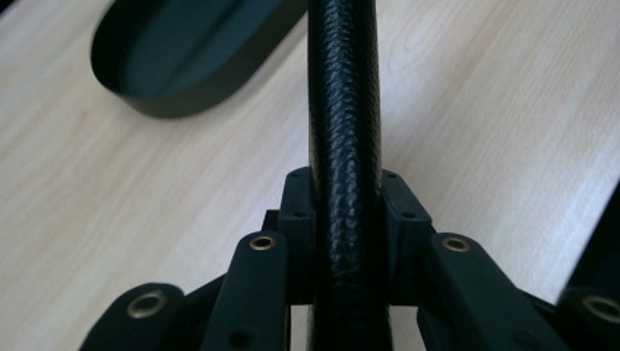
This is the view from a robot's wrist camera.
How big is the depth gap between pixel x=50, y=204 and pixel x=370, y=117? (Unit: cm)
15.9cm.

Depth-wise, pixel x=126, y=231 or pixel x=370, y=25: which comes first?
Pixel x=370, y=25.

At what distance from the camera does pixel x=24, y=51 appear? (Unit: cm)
34.2cm.

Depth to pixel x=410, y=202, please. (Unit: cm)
8.6cm.

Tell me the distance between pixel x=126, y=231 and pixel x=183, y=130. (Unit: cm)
8.5cm.

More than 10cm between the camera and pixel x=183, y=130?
Yes.

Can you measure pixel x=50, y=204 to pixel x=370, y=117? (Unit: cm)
27.9cm.

